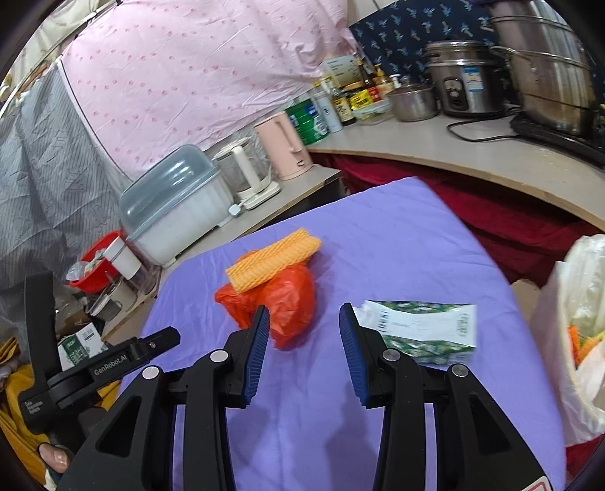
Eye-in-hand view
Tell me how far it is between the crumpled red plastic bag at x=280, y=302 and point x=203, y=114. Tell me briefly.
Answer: Somewhere around 33.3 inches.
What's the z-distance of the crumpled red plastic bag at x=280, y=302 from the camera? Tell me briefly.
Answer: About 10.3 inches from the camera.
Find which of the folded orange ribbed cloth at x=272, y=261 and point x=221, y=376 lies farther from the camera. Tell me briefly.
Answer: The folded orange ribbed cloth at x=272, y=261 is farther.
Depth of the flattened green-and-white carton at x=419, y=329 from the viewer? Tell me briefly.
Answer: About 7.3 inches from the camera.
